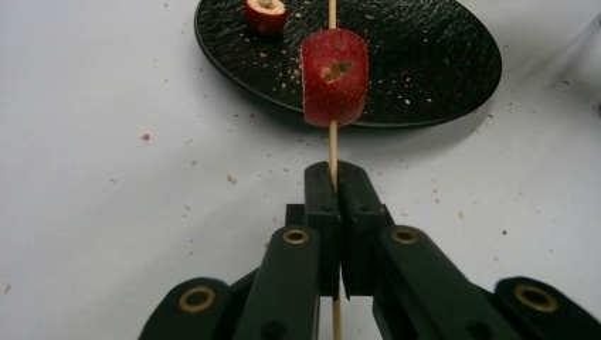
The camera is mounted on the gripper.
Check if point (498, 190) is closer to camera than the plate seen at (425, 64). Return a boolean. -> true
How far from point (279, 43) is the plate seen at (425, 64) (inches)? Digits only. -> 4.0
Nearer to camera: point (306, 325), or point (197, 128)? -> point (306, 325)
